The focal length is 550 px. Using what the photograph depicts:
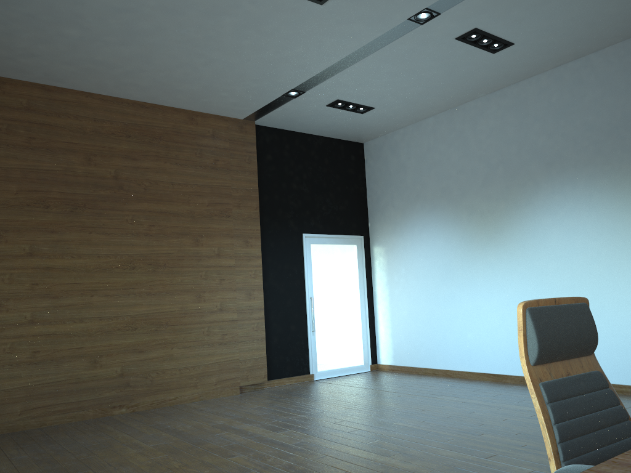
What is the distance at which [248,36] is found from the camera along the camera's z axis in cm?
522

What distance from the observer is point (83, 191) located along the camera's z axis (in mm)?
6191

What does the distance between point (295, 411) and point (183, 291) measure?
2125mm

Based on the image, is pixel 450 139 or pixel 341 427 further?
pixel 450 139

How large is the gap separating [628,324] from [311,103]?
177 inches

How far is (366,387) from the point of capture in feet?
23.3

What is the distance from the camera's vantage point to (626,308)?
574cm

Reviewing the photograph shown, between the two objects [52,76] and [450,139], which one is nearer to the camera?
[52,76]

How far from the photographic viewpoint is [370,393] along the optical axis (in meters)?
6.62

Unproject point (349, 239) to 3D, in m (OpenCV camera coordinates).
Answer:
(0.53, -0.35, 8.64)

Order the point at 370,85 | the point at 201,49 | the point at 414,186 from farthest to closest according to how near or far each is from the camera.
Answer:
the point at 414,186, the point at 370,85, the point at 201,49

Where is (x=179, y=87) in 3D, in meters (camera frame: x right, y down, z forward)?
(-1.57, -2.02, 6.32)

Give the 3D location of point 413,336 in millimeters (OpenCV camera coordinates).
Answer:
(1465, 1117, 8138)

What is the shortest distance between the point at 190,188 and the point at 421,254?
343 cm

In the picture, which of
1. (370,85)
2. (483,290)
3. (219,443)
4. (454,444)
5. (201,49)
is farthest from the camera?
(483,290)

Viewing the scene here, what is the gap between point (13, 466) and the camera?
4.26 m

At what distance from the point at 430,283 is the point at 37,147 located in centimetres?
530

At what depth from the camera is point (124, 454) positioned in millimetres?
4423

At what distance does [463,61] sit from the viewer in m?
6.06

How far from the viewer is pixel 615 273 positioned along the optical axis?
5823 mm

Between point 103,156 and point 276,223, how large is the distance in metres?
2.52

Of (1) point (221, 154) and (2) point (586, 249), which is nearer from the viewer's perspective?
(2) point (586, 249)

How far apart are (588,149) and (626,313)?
71.9 inches
